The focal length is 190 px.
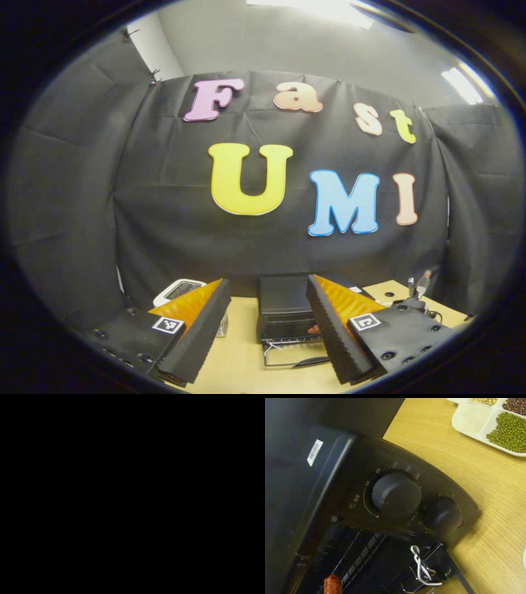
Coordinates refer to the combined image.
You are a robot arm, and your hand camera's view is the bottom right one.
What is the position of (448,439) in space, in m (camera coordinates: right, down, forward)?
(0.092, -0.106, 0.290)

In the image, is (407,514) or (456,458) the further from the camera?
(456,458)

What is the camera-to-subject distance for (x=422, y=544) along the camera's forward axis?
0.677 feet

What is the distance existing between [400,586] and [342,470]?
0.169 m

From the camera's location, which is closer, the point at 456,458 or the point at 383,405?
the point at 456,458

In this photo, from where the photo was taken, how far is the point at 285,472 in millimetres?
368

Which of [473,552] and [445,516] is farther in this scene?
[473,552]

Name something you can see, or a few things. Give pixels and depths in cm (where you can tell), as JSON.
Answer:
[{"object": "black electric oven", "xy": [364, 502], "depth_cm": 13.6}, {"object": "wooden table", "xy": [518, 496]}]

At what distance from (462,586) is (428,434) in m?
0.272

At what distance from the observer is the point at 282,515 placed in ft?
1.332

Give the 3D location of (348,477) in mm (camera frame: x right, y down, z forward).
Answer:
(-30, -15, 122)

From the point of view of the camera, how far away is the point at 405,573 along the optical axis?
0.213m

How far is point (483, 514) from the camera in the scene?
222 mm

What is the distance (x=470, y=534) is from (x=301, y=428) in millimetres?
372

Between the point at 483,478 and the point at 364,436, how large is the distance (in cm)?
17.8

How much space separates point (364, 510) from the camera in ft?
0.458

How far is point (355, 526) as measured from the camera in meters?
0.146

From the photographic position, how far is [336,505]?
127 millimetres
